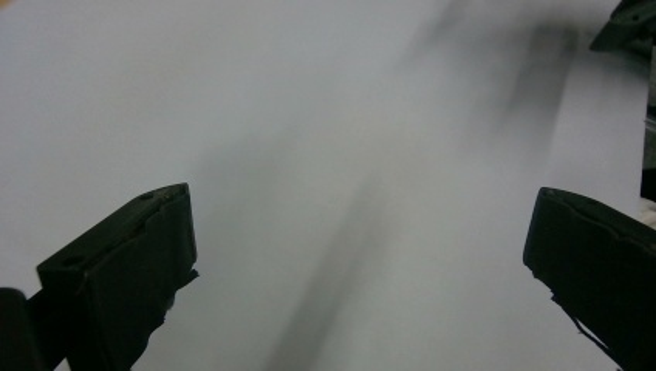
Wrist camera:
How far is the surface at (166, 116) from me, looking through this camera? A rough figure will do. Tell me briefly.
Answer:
Close to 235 mm.
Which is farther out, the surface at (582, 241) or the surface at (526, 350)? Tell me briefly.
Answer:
It would be the surface at (526, 350).
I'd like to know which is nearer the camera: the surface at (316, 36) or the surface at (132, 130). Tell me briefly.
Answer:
The surface at (132, 130) is closest.
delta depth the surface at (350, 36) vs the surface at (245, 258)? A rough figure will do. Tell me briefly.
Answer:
It's 84 mm deeper.
